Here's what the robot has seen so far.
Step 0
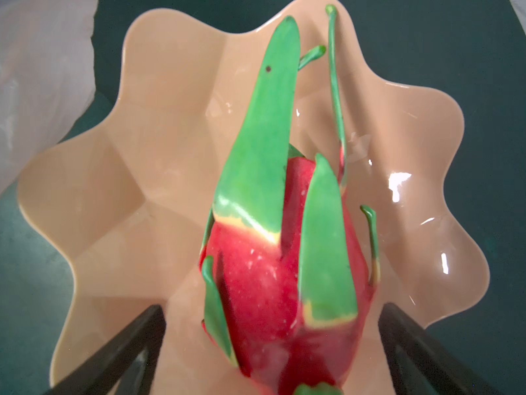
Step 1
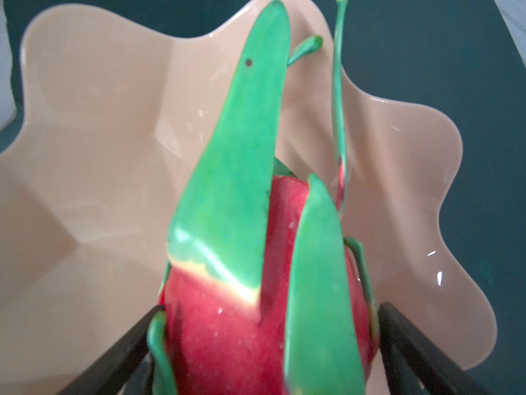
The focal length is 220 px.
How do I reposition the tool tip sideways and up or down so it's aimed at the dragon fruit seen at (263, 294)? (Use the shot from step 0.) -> Left: 1 mm / up: 20 mm
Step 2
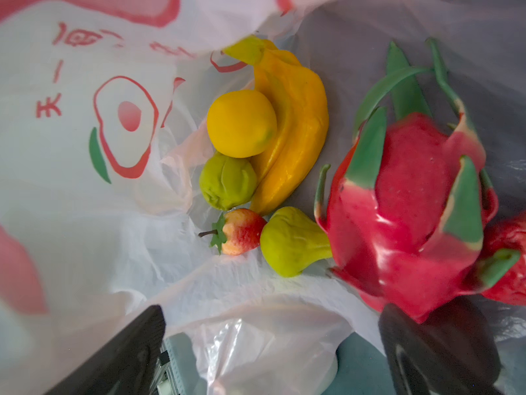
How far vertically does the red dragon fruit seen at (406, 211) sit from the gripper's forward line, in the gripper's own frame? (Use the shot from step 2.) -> Up: 29 mm
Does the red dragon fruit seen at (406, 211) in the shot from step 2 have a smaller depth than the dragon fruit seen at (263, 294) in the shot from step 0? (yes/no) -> No
